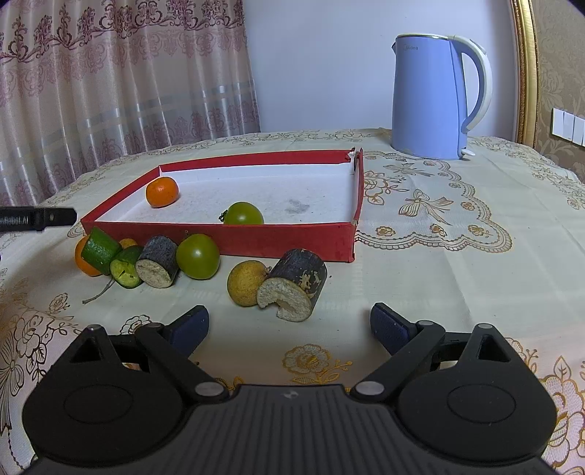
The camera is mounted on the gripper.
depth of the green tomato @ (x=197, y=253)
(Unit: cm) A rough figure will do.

20

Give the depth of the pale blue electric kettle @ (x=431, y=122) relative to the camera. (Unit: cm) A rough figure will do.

40

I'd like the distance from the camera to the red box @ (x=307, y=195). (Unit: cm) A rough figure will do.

32

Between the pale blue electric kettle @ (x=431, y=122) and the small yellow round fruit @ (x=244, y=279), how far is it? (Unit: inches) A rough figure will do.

17

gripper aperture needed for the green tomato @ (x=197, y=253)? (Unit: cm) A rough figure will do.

4

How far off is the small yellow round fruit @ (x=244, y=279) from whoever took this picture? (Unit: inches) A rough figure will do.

7

